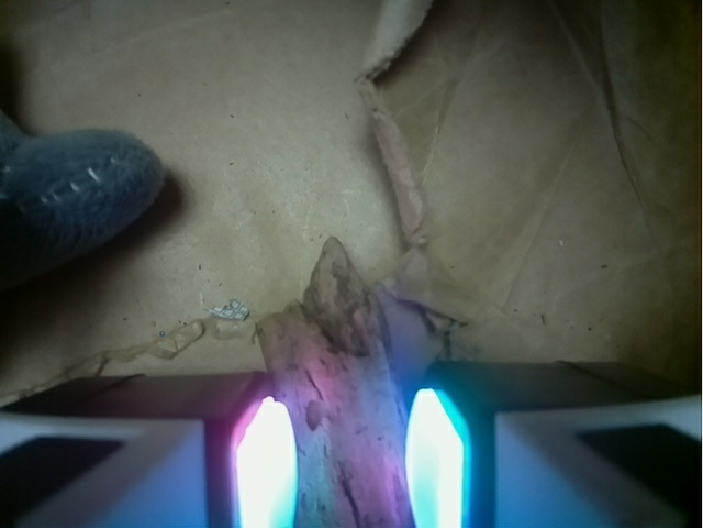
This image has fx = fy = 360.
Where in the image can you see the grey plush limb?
(67, 197)
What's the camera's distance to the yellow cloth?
This image doesn't seem to have a yellow cloth in it.
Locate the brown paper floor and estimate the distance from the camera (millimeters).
(254, 133), 68 mm
